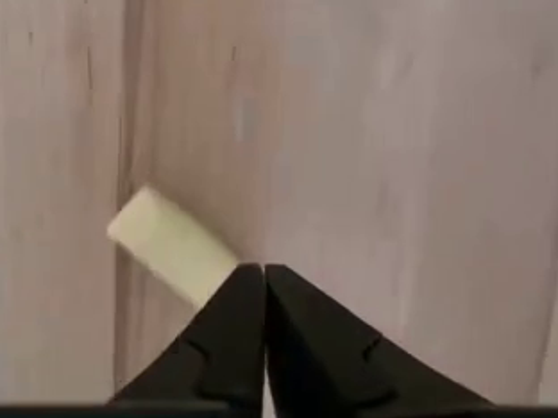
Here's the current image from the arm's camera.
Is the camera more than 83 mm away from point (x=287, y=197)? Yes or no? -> yes
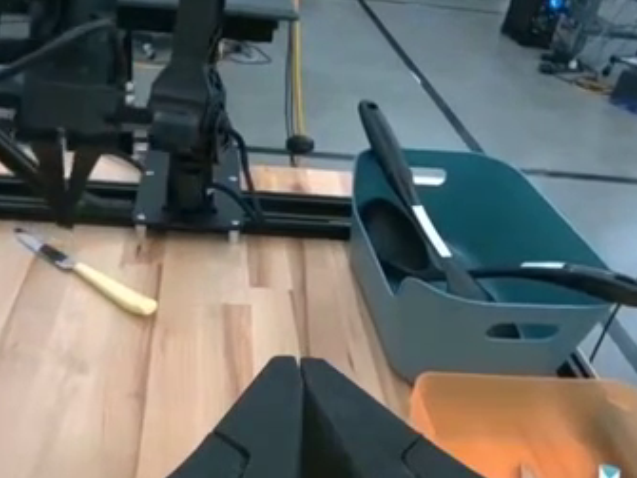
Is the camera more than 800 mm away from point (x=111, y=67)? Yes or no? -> no
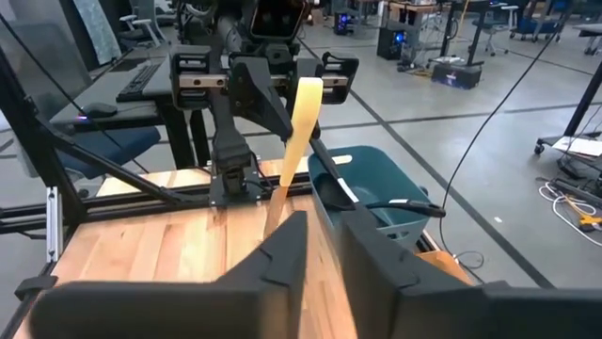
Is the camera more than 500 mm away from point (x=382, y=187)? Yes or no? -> yes
